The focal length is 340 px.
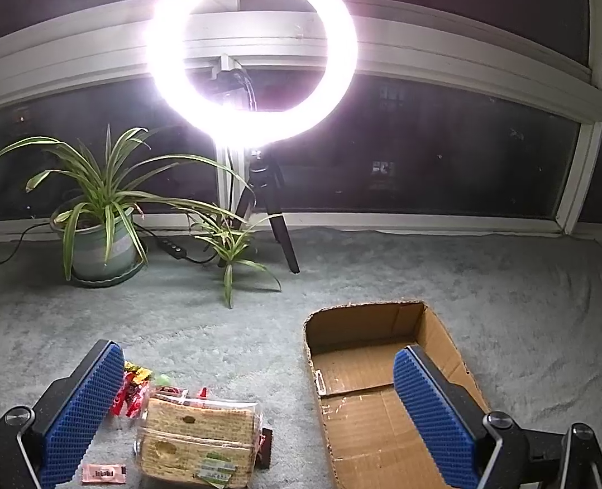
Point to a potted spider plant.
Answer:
(101, 243)

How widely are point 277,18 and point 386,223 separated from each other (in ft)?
1.498

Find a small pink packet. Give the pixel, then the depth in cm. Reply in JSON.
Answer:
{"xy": [105, 473], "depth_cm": 25.2}

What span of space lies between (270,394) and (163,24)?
472 millimetres

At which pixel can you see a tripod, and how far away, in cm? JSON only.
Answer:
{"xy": [262, 181], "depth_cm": 50.5}

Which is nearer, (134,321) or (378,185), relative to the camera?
(134,321)

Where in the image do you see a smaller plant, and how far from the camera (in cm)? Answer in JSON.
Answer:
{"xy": [229, 246], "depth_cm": 50.8}

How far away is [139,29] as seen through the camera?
434mm

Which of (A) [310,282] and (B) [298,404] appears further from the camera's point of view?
(A) [310,282]

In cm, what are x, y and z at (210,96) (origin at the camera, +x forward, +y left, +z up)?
(43.1, 12.0, 20.4)

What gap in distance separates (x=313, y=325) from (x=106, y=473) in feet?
0.974

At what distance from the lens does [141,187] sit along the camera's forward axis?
2.100 feet

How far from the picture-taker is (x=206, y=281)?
0.542 m

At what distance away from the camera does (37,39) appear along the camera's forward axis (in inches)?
15.78

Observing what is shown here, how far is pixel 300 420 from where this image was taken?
13.63 inches

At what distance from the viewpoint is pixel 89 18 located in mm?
407

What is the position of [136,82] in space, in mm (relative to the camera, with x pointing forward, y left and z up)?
(528, 292, 302)

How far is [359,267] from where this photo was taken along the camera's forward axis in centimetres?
59.8

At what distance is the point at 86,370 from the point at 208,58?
0.536 meters

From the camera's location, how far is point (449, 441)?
0.076 metres

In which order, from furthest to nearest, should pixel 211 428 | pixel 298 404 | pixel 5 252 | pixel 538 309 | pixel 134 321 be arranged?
pixel 5 252 > pixel 538 309 > pixel 134 321 > pixel 298 404 > pixel 211 428
